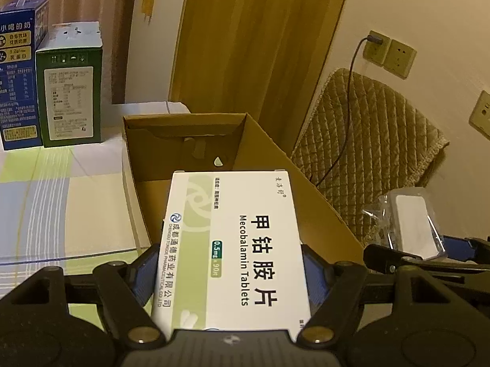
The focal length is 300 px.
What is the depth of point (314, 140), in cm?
89.5
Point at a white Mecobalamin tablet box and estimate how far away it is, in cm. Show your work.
Position in the image: (234, 242)
Opposite edges: (160, 253), (302, 254)
Size in the image = √((302 - 160)² + (254 - 253)²) = 142 px
Physical size ≈ 6.6 cm
Depth = focal length · physical size / size in the image = 300 · 6.6 / 142 = 13.9 cm
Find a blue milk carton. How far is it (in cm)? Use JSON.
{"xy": [19, 71], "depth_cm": 40.2}
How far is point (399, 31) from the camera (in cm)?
63.9
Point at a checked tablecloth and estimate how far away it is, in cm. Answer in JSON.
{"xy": [15, 202], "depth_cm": 38.9}
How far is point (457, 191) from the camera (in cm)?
56.3
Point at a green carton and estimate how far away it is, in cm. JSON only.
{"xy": [71, 95], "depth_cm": 47.2}
